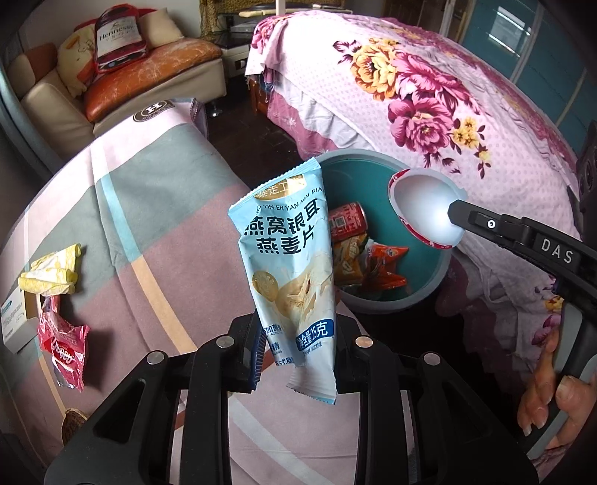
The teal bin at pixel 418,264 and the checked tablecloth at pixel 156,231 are 364 mm apart.
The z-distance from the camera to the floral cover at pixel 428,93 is 269 mm.
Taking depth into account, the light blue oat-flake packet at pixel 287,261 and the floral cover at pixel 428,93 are 387 mm apart.
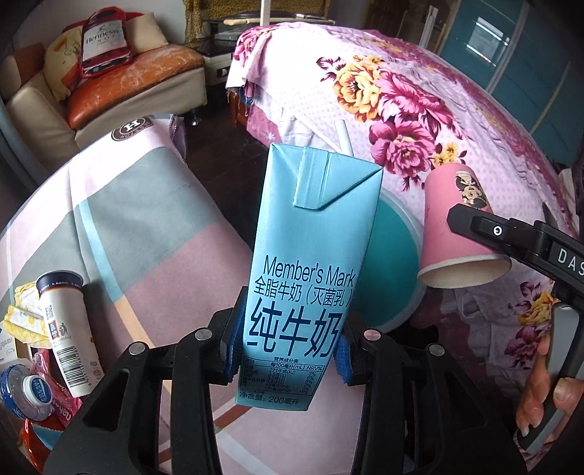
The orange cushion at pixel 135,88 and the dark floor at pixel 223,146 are 510 mm apart.
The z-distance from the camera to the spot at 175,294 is 175 mm.
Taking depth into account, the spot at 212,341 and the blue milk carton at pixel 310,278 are 43 mm apart.
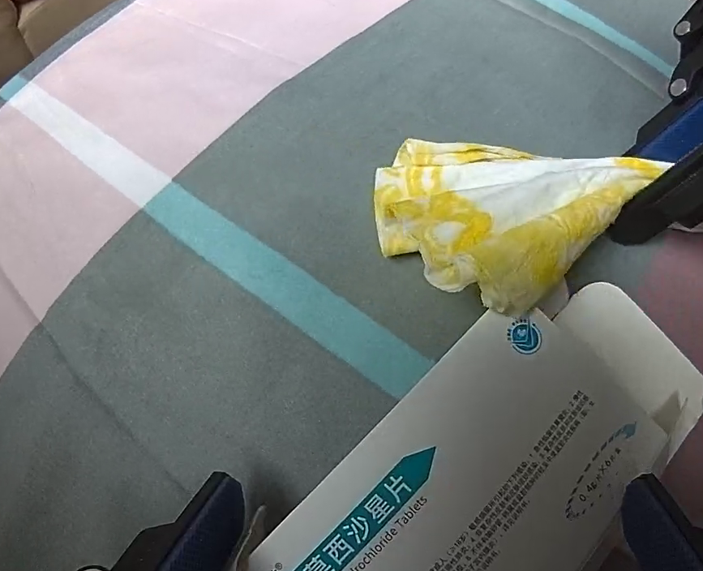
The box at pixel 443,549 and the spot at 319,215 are 109 mm apart.
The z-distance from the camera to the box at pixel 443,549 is 93 mm.
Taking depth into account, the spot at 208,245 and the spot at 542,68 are 158 mm apart.
